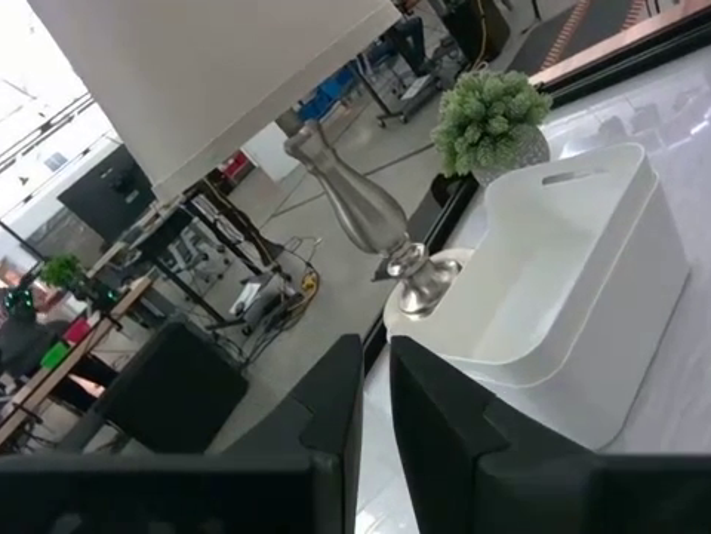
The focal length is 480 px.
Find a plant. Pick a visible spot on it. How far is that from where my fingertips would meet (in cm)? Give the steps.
Where the fingertips would meet: pixel (378, 356), depth ≈ 11.0 cm
Plant: pixel (495, 106), depth ≈ 54.1 cm
Ahead = object depth - fingertip depth = 54.1 - 11.0 = 43.1 cm
Right of the fingertips ≈ 17.3 cm
Down from the fingertips ≈ -20.7 cm
Straight-line distance = √(ahead² + right² + down²) = √(43.1² + 17.3² + (-20.7)²) = 50.8 cm
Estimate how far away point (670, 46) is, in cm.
56.5
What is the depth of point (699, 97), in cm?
48.9
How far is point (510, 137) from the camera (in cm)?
54.3
